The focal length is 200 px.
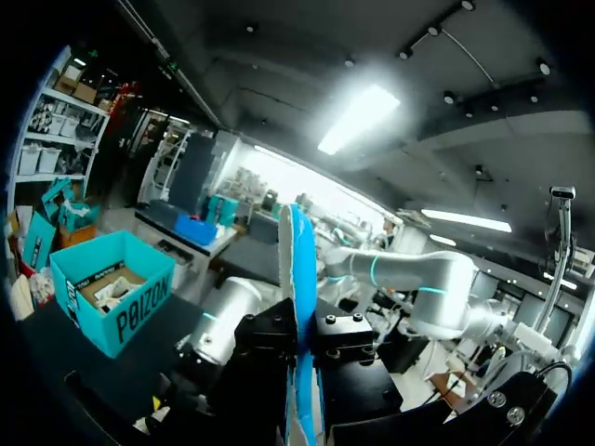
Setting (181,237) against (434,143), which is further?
(434,143)

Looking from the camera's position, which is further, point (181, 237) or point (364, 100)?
point (364, 100)

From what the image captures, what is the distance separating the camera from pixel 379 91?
129.6 centimetres

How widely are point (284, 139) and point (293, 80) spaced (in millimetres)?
2991

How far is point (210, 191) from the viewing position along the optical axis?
1844mm

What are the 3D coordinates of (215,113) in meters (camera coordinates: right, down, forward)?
(-2.666, -3.417, 4.553)

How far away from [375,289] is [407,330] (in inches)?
24.53

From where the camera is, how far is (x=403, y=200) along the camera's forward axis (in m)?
6.166

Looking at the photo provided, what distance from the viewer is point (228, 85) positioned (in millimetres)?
3459

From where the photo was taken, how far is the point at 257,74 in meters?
2.953

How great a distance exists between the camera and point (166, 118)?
3280mm

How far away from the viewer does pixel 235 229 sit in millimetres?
2201

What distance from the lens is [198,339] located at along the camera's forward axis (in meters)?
0.291

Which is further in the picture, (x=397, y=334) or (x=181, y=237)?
(x=397, y=334)

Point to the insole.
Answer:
(300, 308)

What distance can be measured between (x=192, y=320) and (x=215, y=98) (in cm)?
503.8

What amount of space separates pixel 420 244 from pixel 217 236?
722.9 centimetres

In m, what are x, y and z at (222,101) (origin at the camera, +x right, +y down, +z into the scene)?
(-2.180, -3.358, 3.967)
